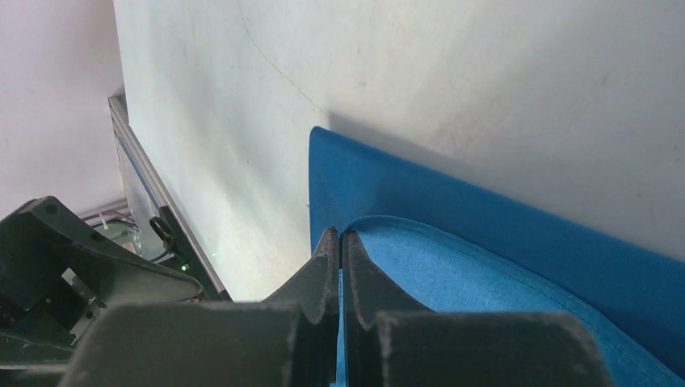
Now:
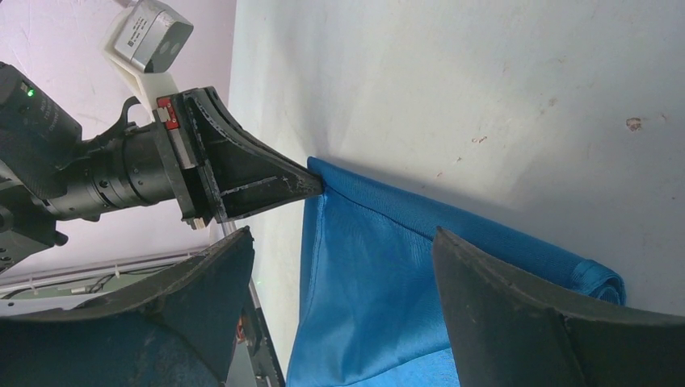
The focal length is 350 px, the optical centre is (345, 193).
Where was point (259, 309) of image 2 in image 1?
[224, 291]
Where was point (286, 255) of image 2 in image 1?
[270, 250]
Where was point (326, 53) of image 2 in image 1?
out of view
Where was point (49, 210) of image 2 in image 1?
moved
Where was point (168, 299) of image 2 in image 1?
on the gripper
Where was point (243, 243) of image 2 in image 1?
on the gripper
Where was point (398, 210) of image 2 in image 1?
[625, 287]
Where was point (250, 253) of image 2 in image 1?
on the gripper
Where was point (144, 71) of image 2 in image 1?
moved
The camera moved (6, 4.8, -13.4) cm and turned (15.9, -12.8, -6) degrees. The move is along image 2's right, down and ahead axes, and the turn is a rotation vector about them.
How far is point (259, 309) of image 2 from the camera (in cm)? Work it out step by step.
Same point in image 1: (224, 291)
Lens distortion: small
With the camera's turn undone = (224, 291) rotated by (-15.9, 12.8, 6) degrees = (283, 388)
Disparity in y = 388 − 309 = 79 px
Pixels from centre = 388 − 193 = 195 px
Depth = (focal length × move down − pixels from centre × move ahead) / disparity = (350 × 4.8 − 195 × (-13.4)) / 79 = (1680 − (-2613)) / 79 = 4293 / 79 = 54.3 cm
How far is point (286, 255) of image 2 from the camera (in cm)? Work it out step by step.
Same point in image 1: (270, 250)
Lens distortion: small
With the camera's turn undone = (270, 250) rotated by (-15.9, 12.8, 6) degrees = (336, 350)
Disparity in y = 350 − 255 = 95 px
Pixels from centre = 350 − 193 = 157 px
Depth = (focal length × move down − pixels from centre × move ahead) / disparity = (350 × 4.8 − 157 × (-13.4)) / 95 = (1680 − (-2103.8)) / 95 = 3783.8 / 95 = 39.8 cm
